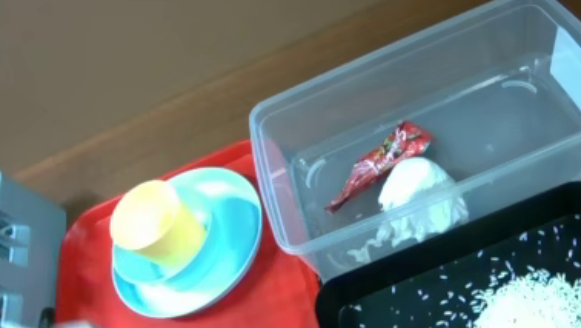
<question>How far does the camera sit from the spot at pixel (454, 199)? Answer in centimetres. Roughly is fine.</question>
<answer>39 centimetres.</answer>
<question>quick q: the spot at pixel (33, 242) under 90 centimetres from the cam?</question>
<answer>Yes</answer>
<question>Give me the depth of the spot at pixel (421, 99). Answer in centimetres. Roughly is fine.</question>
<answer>Close to 54 centimetres.</answer>
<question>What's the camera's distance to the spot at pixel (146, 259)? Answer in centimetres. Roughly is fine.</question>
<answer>Maybe 50 centimetres.</answer>
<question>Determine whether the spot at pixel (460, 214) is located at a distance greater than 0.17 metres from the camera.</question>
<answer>Yes</answer>
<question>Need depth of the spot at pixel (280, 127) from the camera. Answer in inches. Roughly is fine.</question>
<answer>Approximately 21 inches.</answer>
